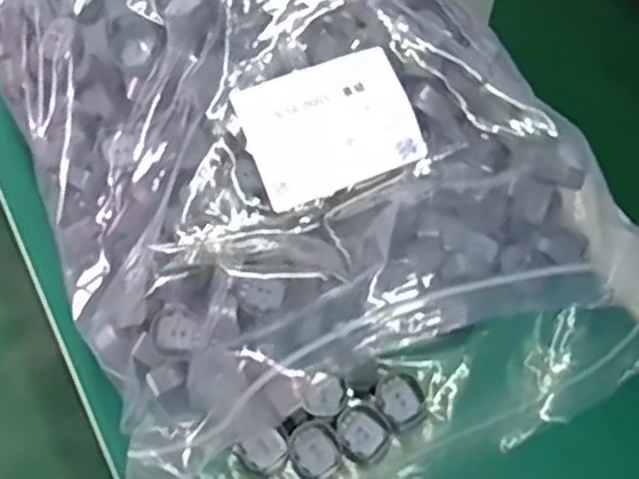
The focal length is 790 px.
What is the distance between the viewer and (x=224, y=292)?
42.1 centimetres

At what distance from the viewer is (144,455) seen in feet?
1.235

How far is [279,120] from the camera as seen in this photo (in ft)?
1.210

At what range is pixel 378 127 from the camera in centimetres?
37.8

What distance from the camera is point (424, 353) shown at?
18.02 inches

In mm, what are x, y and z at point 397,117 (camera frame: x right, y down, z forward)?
(38, -60, 380)

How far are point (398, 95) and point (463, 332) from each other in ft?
0.502

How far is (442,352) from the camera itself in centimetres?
45.8

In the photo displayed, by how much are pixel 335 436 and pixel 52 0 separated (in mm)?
284

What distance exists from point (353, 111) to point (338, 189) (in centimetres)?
3.8

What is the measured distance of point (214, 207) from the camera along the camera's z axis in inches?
14.51

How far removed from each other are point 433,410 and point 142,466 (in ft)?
0.517

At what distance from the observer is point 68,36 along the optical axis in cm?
43.0

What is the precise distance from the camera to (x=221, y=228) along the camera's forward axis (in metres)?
0.367

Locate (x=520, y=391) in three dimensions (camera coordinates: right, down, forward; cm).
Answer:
(11.2, 8.3, 44.6)

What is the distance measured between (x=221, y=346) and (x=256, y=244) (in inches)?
2.95

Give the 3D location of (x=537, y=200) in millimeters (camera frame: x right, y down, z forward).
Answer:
(128, -24, 459)
